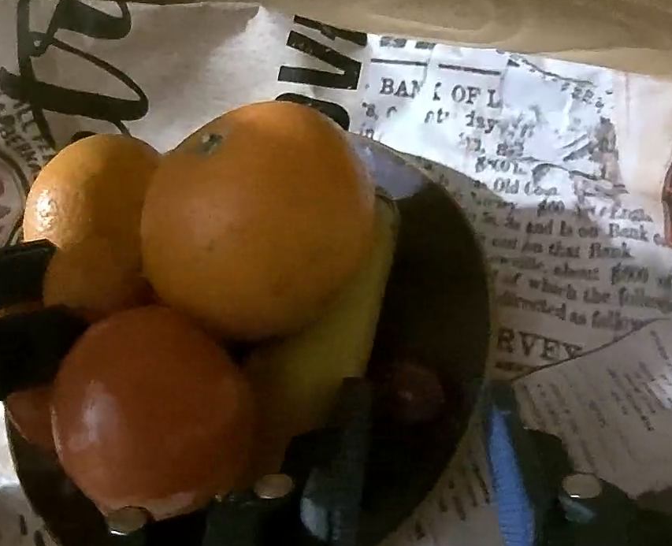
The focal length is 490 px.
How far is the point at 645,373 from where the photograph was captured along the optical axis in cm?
13.9

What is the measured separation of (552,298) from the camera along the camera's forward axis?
169 millimetres

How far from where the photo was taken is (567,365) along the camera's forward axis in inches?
5.84

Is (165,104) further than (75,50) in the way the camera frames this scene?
Yes

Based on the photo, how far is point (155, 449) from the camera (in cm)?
8.4

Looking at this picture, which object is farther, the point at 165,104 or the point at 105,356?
the point at 165,104

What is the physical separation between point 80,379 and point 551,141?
0.216 meters

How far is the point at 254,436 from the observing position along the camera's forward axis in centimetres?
11.0

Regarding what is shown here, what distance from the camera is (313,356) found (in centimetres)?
12.6

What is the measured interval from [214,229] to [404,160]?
10.8cm

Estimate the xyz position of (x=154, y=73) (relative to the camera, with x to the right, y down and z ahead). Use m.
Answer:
(-0.098, -0.102, 0.227)

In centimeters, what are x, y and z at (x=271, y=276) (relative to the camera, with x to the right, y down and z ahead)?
(-1.4, 0.1, 10.2)

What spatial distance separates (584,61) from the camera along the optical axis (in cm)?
19.2

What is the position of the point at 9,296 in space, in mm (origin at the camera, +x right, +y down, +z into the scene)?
(-105, 7, 129)

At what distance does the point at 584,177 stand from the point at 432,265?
3.77 inches

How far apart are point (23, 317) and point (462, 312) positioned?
0.409ft

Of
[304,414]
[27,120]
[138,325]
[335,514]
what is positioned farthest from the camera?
[27,120]

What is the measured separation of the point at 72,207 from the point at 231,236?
0.266 feet

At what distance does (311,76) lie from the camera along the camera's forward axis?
22.9 centimetres

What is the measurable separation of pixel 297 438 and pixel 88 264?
0.077 metres

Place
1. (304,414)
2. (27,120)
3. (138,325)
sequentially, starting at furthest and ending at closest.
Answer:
(27,120)
(304,414)
(138,325)

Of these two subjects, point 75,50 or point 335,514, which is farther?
point 75,50

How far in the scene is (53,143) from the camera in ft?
0.784
